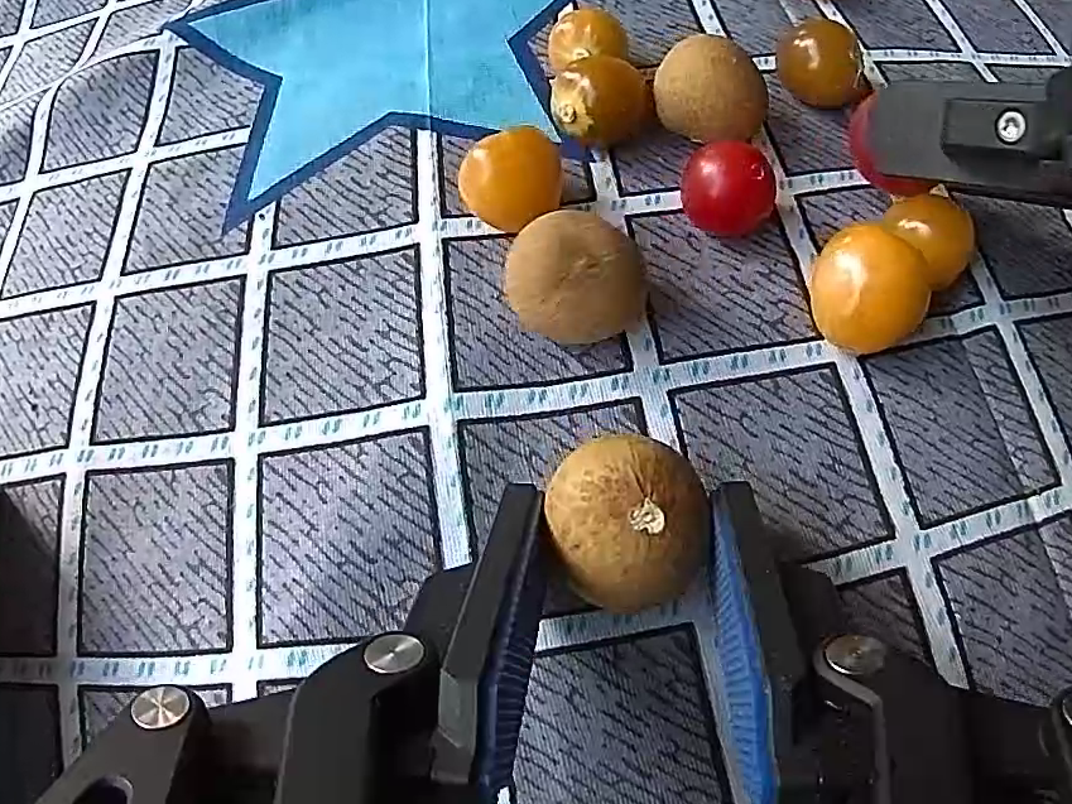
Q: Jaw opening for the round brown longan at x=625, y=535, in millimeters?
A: 23 millimeters
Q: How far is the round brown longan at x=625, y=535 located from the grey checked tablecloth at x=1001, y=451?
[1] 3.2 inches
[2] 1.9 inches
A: 1
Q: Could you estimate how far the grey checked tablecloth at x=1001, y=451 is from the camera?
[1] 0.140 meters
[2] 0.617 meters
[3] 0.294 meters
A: 1
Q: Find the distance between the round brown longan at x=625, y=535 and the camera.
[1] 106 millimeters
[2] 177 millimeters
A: 1
